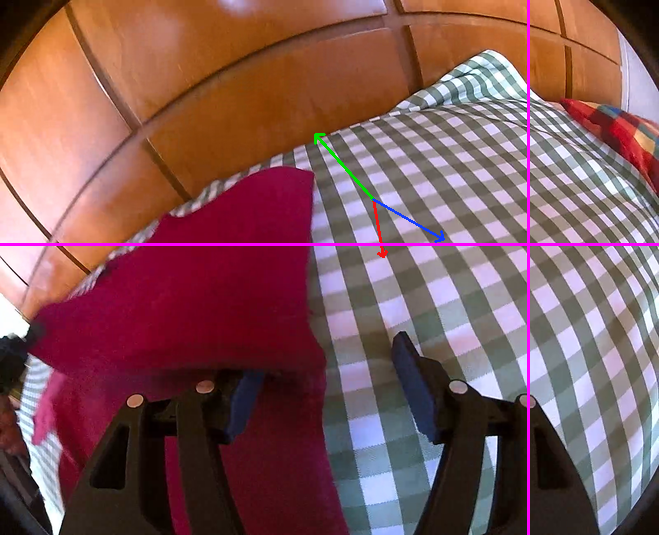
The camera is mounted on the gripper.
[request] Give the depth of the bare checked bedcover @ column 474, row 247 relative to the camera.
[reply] 13.5 cm
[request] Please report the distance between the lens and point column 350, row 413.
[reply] 10.6 cm
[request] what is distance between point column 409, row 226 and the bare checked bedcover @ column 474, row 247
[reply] 4.5 cm
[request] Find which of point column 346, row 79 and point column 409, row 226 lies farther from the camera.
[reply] point column 346, row 79
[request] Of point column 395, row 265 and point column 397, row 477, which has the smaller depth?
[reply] point column 397, row 477
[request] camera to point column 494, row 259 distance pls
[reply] 12.6 cm
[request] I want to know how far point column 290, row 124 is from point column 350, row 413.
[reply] 33.2 cm
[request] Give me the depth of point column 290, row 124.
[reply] 29.4 cm
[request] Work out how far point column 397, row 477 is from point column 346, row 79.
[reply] 38.1 cm
